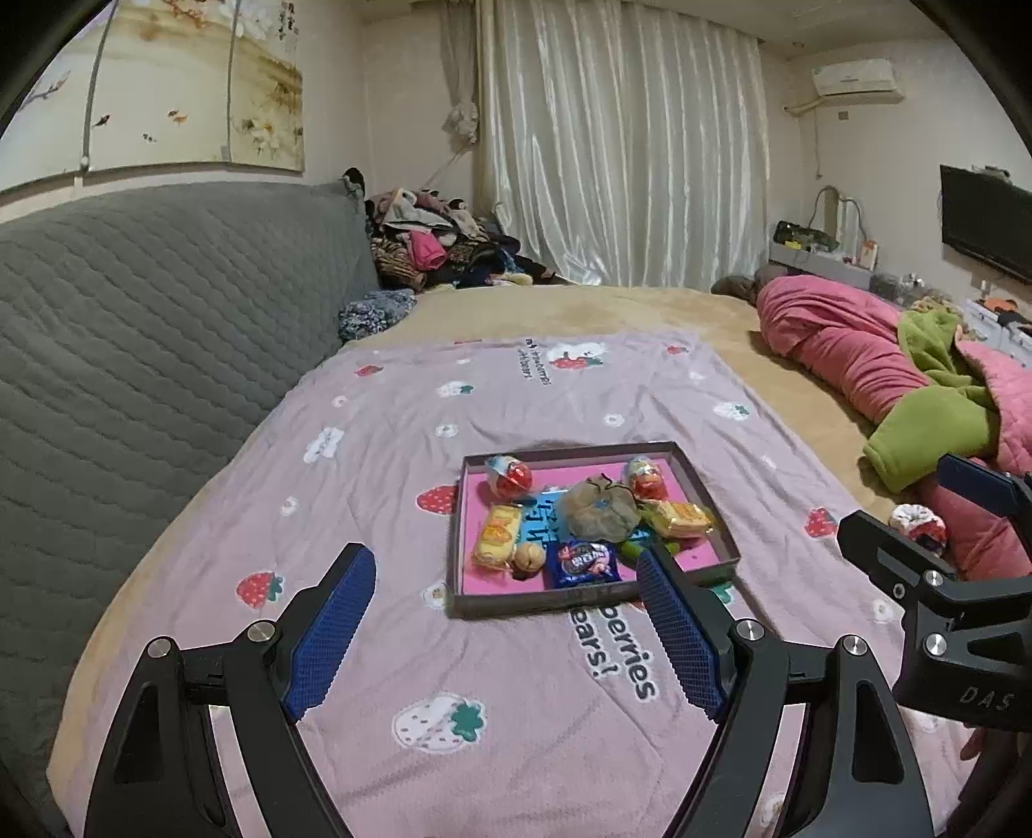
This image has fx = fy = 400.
Q: Determine the length of the blue biscuit packet at pixel (571, 563).
Options: 15.8 centimetres | 70.9 centimetres | 7.5 centimetres | 33.5 centimetres
A: 7.5 centimetres
Q: What's nearer the camera in this picture, the pink blanket at pixel (833, 327) or the blue biscuit packet at pixel (571, 563)?
Options: the blue biscuit packet | the pink blanket
A: the blue biscuit packet
